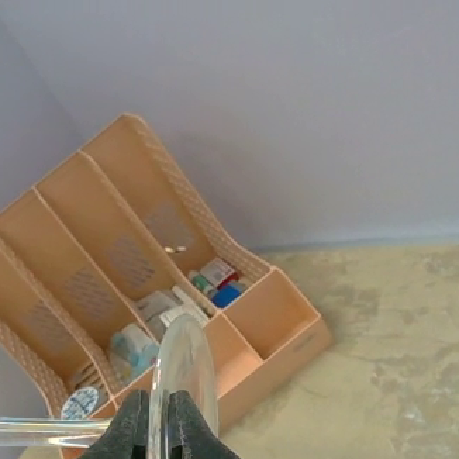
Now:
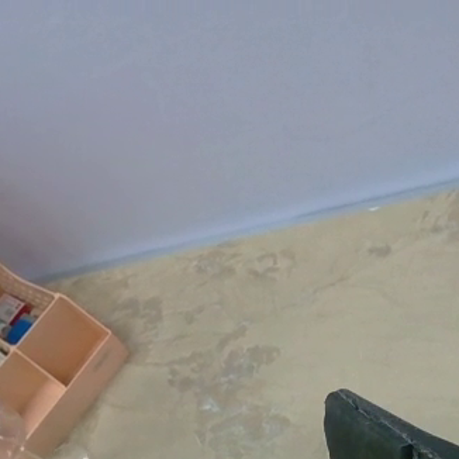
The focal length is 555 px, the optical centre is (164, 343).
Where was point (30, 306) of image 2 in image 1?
[239, 273]
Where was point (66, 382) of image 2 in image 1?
[264, 355]
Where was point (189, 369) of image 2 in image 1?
[397, 372]
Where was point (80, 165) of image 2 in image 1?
[324, 139]
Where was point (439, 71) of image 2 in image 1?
out of view
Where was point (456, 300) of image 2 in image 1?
out of view
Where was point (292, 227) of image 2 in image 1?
out of view
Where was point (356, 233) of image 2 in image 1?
out of view
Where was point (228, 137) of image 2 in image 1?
out of view
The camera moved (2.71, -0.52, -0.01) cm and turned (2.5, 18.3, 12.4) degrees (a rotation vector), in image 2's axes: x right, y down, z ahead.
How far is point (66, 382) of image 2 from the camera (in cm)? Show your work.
In image 1: (264, 355)
Lens distortion: small
Without the rotation = (264, 355) rotated by (-2.5, -18.3, -12.4) degrees = (89, 377)
Disparity in x = 89 - 66 = 23 px
Pixels from centre = 89 - 164 = -75 px
Depth = (focal length * move right - pixels from centre * move ahead) / disparity = (555 * 2.71 - (-75) * (-0.01)) / 23 = (1504.05 - 0.75) / 23 = 1503.3 / 23 = 65.4 cm
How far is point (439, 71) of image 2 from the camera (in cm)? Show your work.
In image 1: out of view, so can't triangulate
Depth by eye: about 51.4 cm
